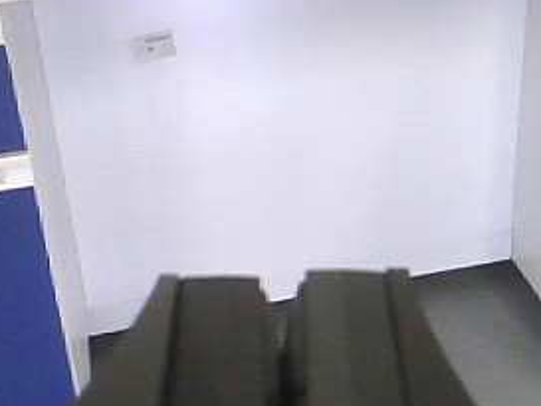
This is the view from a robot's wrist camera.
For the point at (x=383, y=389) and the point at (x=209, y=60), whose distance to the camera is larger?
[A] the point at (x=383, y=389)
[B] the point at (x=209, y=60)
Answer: [B]
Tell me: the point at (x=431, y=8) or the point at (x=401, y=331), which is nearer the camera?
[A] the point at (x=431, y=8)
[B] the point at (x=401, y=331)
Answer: [B]
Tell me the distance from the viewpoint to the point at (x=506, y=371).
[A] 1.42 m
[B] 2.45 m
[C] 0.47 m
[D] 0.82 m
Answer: [A]
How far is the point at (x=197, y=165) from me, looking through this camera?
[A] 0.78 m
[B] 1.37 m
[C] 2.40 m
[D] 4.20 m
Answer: [B]
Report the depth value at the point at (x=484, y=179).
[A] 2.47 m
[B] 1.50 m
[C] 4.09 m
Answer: [B]
